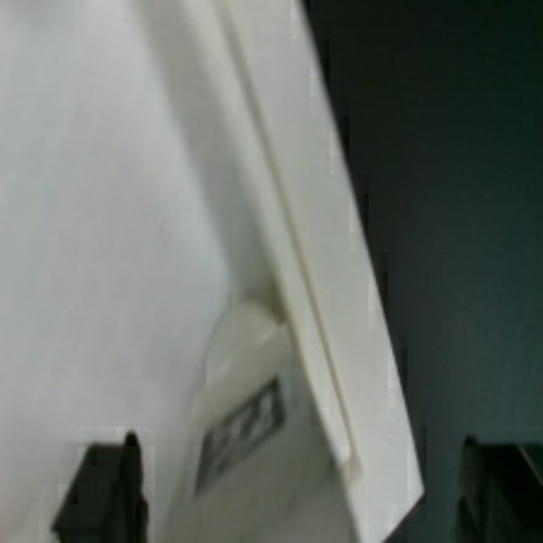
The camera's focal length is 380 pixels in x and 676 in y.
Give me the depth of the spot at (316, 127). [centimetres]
11.9 centimetres
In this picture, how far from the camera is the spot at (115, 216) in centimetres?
13.1 centimetres
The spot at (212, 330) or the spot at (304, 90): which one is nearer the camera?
the spot at (304, 90)
